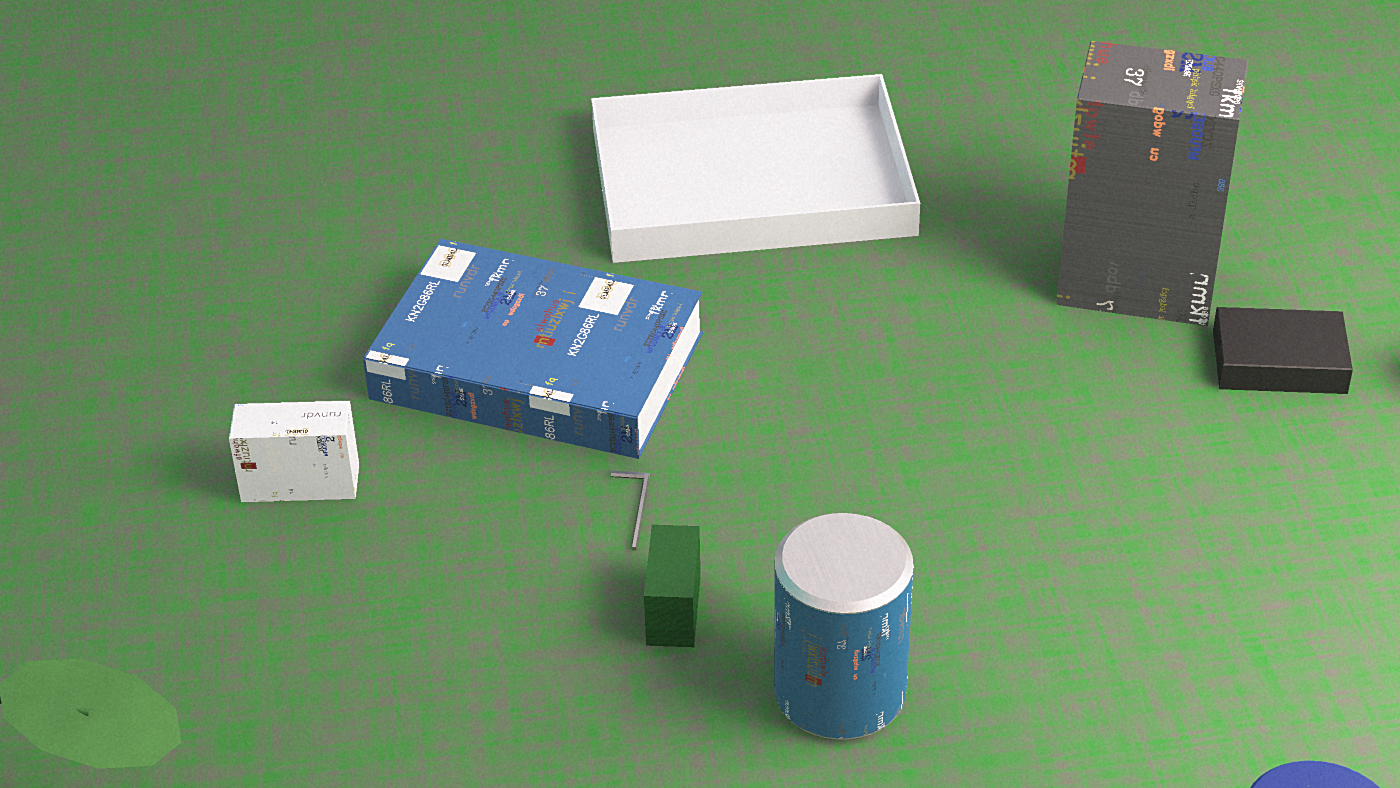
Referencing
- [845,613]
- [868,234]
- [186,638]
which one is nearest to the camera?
[845,613]

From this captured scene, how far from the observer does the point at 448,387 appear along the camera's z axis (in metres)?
1.593

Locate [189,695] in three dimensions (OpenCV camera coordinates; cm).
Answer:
(-28.8, 17.0, 144.3)

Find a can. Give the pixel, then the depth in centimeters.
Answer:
[842,625], 134.4 centimeters

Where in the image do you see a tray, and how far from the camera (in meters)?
(752, 168), 1.792 meters

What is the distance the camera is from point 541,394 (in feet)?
5.161

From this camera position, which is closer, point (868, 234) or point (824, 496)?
point (824, 496)

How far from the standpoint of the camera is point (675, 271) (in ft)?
5.623

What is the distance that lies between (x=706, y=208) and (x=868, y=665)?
1.590ft

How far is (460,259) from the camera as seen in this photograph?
5.485ft

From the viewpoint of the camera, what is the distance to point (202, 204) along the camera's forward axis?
1777 mm

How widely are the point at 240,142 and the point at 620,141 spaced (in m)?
0.273

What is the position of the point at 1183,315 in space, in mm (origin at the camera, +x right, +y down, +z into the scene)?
(314, -51, 1661)

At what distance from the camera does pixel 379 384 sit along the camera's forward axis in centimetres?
161.2

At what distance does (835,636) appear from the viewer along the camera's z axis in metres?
1.350

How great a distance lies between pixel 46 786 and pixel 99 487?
234mm

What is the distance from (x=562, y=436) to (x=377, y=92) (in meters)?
0.406

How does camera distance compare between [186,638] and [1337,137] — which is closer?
[186,638]

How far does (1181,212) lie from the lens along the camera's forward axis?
1.607 metres
